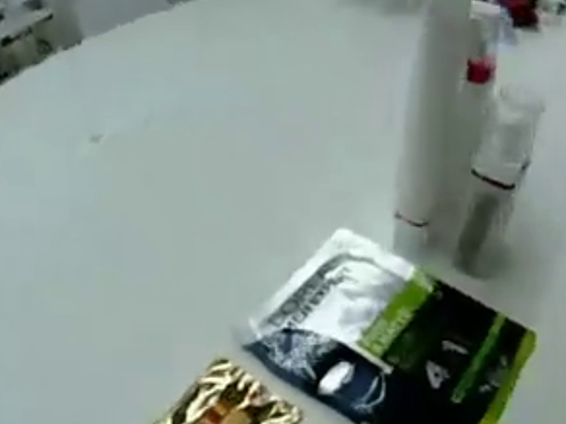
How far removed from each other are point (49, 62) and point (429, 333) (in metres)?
0.955

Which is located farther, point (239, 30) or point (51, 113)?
point (239, 30)

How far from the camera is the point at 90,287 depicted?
0.284 m

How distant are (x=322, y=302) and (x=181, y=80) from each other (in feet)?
1.432

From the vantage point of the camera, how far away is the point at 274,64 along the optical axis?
57.9 centimetres

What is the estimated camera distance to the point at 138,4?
2467mm

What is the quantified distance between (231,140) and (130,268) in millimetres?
179

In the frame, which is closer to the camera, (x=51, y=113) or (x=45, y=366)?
(x=45, y=366)

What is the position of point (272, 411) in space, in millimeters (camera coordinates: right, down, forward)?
(-7, 108, 205)

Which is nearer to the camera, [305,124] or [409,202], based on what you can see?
[409,202]

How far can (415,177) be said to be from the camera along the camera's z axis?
0.783ft

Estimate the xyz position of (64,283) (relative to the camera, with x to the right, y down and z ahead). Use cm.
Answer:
(-17.4, 5.2, 28.9)

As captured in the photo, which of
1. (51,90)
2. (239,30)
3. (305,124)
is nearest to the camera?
(305,124)

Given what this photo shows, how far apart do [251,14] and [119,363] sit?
80.9 cm

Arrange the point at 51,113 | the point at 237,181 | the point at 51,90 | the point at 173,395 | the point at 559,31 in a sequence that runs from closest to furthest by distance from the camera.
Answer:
the point at 173,395 < the point at 237,181 < the point at 51,113 < the point at 51,90 < the point at 559,31

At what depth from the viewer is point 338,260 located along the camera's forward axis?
28.2 centimetres

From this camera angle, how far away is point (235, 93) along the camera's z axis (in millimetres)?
508

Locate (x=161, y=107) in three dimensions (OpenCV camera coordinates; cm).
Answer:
(-15.6, -13.7, 50.2)

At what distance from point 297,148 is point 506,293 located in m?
0.235

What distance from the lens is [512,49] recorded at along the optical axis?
0.646 meters

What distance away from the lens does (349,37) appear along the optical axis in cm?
66.7

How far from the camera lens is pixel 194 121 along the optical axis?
46.0 centimetres

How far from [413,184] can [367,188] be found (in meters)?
0.100
